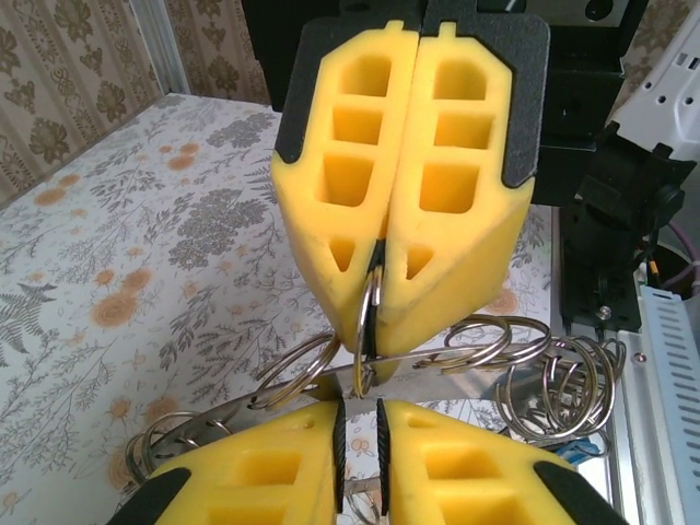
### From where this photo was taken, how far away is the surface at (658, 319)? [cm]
It's about 41.8 cm away.

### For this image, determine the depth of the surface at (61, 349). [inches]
Somewhere near 16.2 in.

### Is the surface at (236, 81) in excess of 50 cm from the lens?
yes

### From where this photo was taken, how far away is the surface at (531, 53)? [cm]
Roughly 8.4 cm.

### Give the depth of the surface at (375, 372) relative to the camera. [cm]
8.4 cm or so.

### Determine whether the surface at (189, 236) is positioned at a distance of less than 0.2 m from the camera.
no

